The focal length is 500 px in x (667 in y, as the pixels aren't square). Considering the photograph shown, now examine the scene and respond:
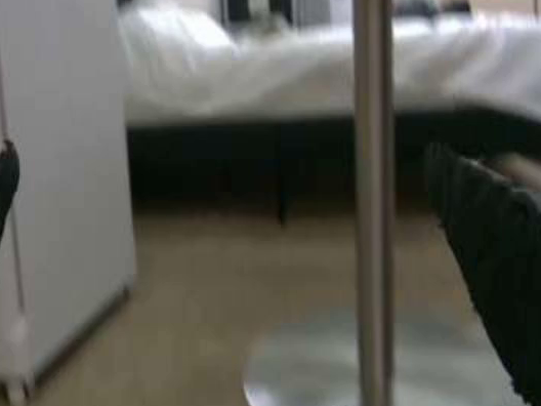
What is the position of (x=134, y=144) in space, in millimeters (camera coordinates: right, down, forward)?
(-553, -180, 1966)

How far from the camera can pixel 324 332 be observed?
3.909 ft

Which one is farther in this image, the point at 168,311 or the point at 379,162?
the point at 168,311

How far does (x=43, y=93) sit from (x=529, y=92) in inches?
58.82

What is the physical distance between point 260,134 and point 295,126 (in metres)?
0.132

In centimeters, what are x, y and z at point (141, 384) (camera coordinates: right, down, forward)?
(-27.2, 28.8, 103.6)

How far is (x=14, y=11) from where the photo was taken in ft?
2.875

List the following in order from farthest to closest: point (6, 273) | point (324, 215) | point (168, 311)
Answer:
point (324, 215) → point (168, 311) → point (6, 273)

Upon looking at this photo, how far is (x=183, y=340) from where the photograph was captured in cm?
119.4

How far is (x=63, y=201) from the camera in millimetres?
1053

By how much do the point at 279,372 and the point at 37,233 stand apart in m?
0.543

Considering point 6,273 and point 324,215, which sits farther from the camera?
point 324,215

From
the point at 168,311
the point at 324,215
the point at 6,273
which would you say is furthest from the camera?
the point at 324,215

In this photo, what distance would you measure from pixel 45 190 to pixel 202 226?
973 mm

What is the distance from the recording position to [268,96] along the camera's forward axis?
184.0cm

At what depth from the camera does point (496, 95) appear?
174.3 centimetres

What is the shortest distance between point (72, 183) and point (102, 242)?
17.7 cm

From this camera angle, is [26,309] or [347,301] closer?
[26,309]

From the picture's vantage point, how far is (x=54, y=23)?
99.5cm

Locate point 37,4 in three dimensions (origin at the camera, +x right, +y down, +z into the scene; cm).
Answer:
(-47.2, -30.3, 93.6)

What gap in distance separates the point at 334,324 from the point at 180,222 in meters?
0.941

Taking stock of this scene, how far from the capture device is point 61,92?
103.0 centimetres

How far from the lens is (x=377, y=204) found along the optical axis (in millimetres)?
960
